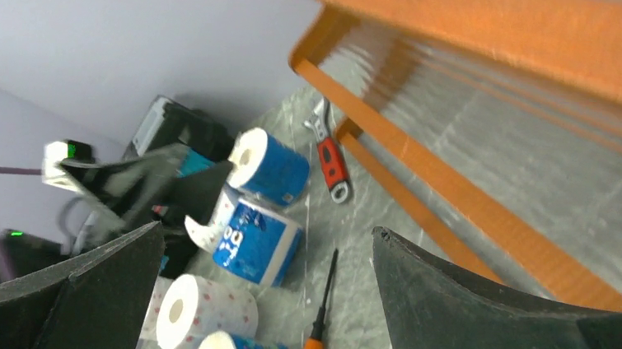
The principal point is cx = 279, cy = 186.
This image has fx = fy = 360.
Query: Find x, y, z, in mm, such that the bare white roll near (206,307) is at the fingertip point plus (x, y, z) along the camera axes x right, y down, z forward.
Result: (-98, 154, 359)
